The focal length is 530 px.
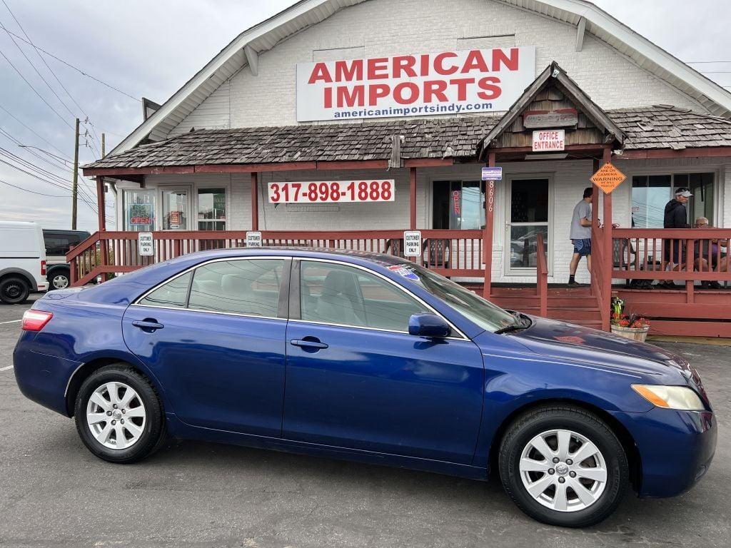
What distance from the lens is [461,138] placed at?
32.5 feet

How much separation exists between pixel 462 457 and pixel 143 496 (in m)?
1.97

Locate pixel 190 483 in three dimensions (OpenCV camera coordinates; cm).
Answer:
(-114, 137, 347)

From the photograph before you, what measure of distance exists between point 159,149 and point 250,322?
9.43 meters

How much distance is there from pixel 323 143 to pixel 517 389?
851 cm

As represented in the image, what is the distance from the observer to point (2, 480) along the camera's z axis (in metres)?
3.50

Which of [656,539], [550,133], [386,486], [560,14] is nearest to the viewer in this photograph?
[656,539]

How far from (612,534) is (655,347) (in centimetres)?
132

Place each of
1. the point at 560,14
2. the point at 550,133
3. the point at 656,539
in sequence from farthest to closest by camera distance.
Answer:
the point at 560,14 > the point at 550,133 > the point at 656,539

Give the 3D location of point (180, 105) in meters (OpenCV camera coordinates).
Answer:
(-4.20, -3.81, 12.05)

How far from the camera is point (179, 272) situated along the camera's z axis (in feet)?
12.5

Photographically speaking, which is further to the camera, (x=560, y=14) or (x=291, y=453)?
(x=560, y=14)

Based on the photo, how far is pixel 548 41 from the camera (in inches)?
420

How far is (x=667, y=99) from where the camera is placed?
10.2 m

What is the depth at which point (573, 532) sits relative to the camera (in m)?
2.93

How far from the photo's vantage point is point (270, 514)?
3090 millimetres

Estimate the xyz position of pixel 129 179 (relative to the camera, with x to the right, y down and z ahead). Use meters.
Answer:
(-5.50, -2.20, 12.38)

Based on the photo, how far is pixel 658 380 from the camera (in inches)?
116

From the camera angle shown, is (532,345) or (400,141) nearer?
(532,345)

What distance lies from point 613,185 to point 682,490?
6010 millimetres

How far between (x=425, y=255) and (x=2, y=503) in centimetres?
829

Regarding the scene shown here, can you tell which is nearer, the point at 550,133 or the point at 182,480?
the point at 182,480

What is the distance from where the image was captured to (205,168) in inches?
416
